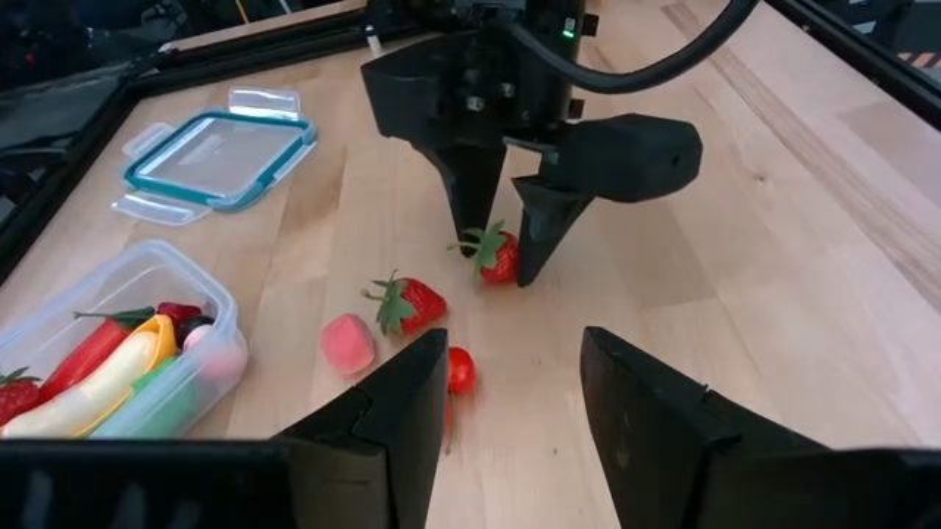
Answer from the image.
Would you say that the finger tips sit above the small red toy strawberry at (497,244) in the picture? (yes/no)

No.

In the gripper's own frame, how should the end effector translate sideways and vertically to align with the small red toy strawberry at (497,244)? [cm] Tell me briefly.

It's 0.3 centimeters to the right and 2.8 centimeters down.

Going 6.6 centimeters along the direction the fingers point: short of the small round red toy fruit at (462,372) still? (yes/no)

yes

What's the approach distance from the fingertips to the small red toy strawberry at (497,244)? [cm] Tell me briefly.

Close to 17.8 centimeters.

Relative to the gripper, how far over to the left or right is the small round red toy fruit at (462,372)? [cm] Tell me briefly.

Just about 1.7 centimeters to the left.

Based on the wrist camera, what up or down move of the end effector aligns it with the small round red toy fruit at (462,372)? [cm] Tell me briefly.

About 7.5 centimeters down.

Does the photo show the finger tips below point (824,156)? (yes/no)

Yes.

